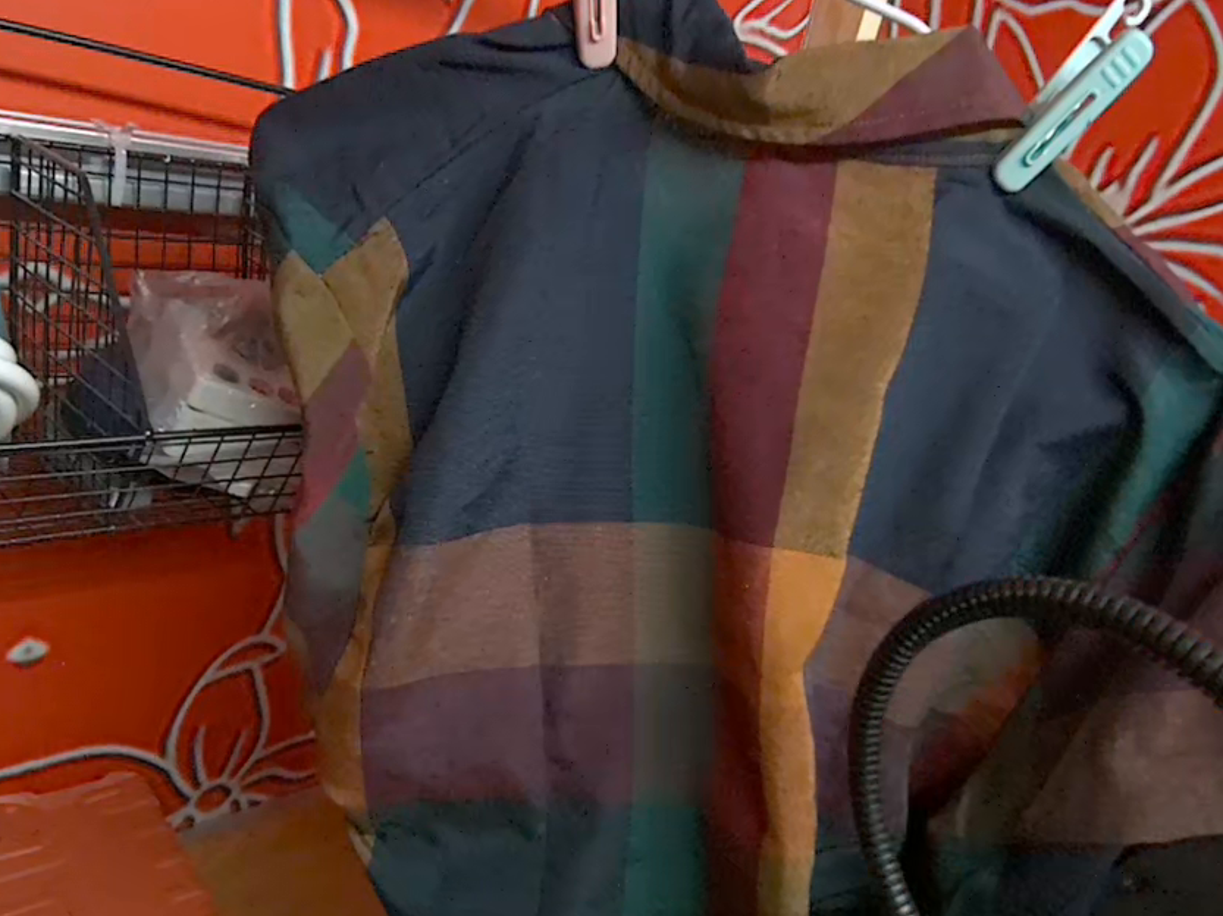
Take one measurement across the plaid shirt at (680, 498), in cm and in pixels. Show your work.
Real size ≈ 34.6 cm
Opposite edges: (331, 791), (1062, 180)
Size in the image = √((1062 − 331)² + (791 − 180)²) = 953 px
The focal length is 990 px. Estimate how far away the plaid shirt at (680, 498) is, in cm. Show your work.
Distance from the camera = focal length × real size ÷ size in the image = 990 × 34.6 ÷ 953 = 35.9 cm
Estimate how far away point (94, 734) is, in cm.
59.8
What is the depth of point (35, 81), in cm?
44.3
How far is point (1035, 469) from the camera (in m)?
0.381
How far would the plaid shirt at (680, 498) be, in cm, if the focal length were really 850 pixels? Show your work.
Distance from the camera = focal length × real size ÷ size in the image = 850 × 34.6 ÷ 953 = 30.9 cm
